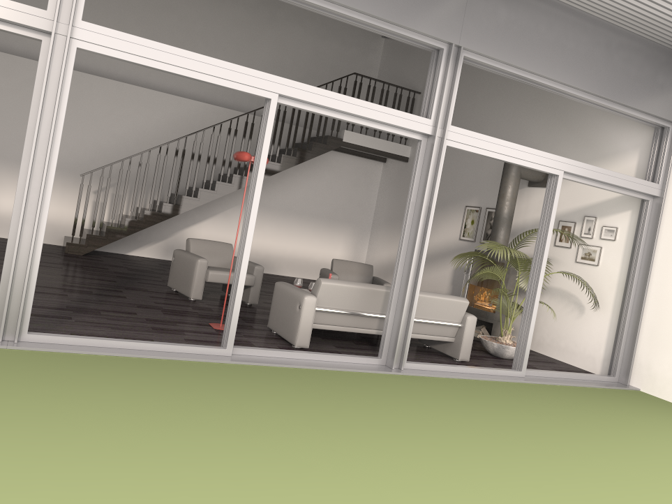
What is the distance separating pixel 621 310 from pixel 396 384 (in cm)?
356

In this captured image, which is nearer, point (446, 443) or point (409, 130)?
point (446, 443)

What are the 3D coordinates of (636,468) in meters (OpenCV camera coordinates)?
(2.03, 1.46, 4.25)

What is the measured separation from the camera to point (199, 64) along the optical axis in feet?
15.5

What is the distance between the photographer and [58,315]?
219 inches

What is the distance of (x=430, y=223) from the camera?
5.76 m

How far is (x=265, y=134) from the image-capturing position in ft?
16.5

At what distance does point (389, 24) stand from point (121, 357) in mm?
3541

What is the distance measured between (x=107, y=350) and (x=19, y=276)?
82 cm

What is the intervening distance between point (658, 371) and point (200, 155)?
751 cm

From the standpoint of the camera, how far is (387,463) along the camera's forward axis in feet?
11.5

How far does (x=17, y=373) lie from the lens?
12.5 feet

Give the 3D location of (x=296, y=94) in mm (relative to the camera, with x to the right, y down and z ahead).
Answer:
(-330, -1305, 5087)

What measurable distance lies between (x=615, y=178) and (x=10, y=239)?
5.93m

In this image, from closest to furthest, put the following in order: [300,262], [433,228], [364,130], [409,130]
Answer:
[409,130] < [433,228] < [300,262] < [364,130]

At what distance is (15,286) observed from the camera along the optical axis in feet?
14.4

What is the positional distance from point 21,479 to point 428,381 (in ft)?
12.3

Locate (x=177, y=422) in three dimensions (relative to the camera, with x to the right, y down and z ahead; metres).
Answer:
(-0.89, 0.96, 3.51)

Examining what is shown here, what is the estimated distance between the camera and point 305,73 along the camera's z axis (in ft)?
43.4

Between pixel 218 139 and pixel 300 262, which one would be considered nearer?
pixel 218 139

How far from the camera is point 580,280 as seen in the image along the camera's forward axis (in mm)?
7611

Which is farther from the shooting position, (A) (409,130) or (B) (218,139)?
(B) (218,139)

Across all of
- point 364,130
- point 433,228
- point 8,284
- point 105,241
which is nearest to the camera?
point 8,284
